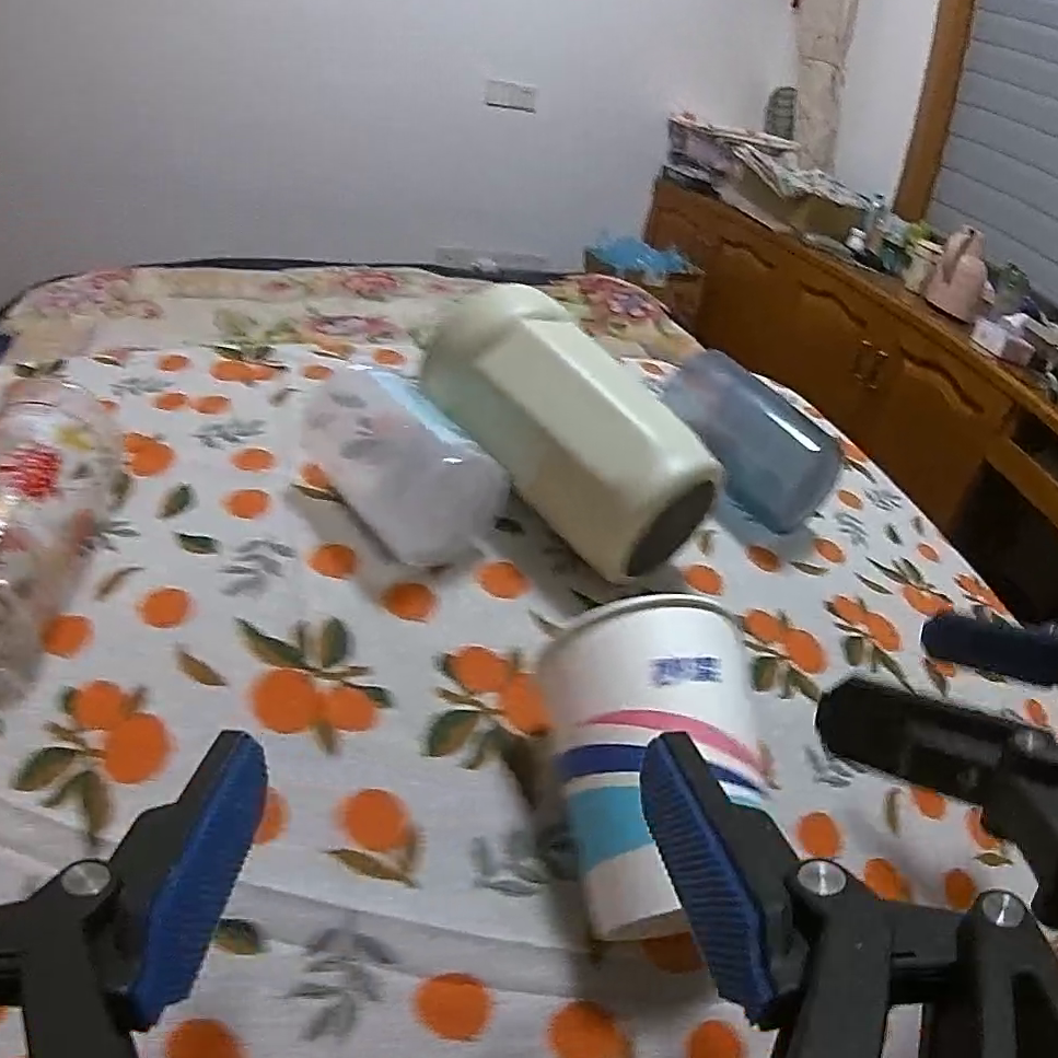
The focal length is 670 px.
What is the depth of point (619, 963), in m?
0.167
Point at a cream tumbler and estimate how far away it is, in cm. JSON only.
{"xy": [572, 444], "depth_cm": 26.1}
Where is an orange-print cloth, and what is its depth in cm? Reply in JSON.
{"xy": [352, 948], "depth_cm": 16.1}
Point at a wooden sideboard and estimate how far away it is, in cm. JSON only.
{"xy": [880, 367], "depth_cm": 132.4}
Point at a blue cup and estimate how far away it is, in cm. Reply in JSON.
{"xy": [753, 453], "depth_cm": 32.7}
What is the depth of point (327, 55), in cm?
153.8
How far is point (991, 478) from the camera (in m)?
1.094
